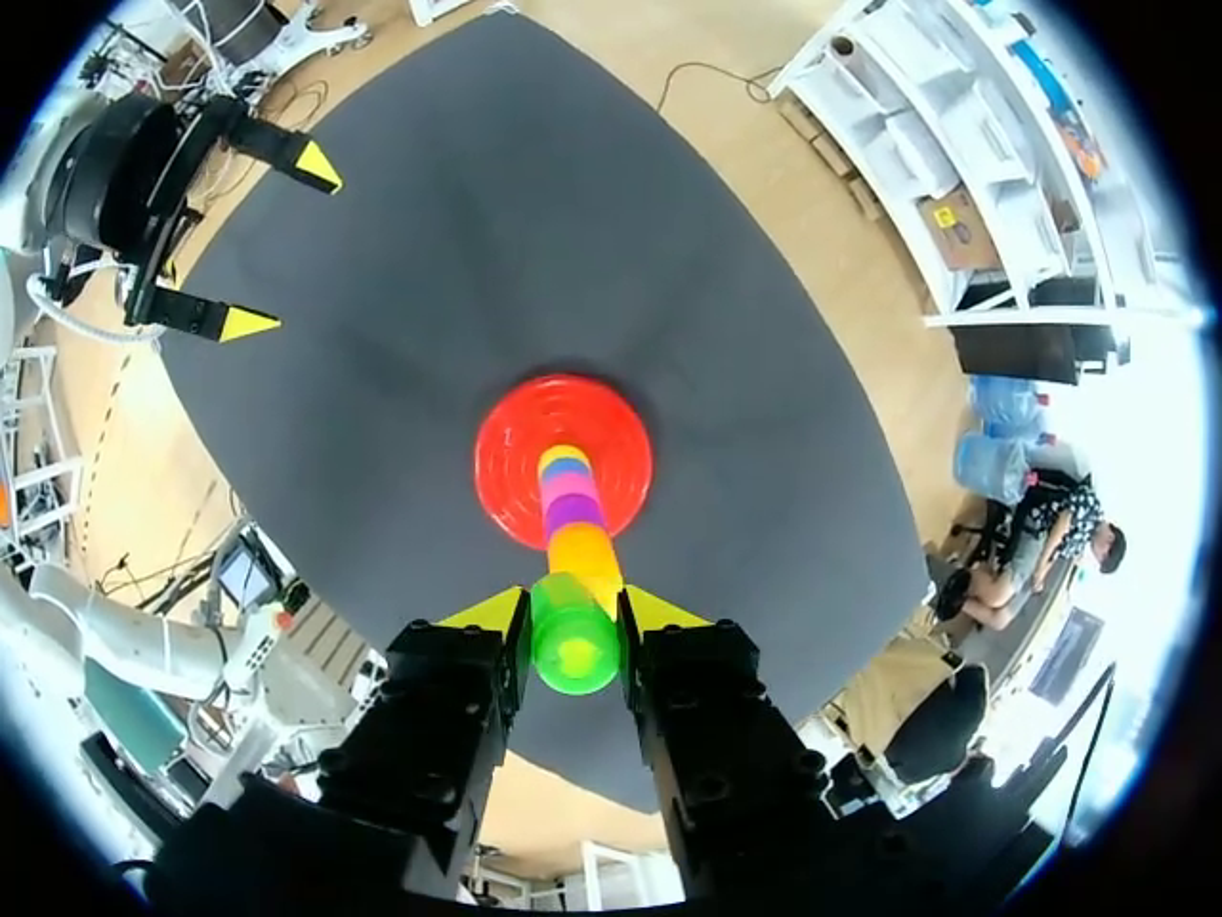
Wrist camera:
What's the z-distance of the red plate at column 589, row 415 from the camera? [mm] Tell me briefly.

It's roughly 368 millimetres from the lens.

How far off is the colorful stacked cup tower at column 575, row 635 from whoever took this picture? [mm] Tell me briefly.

Depth: 98 millimetres.

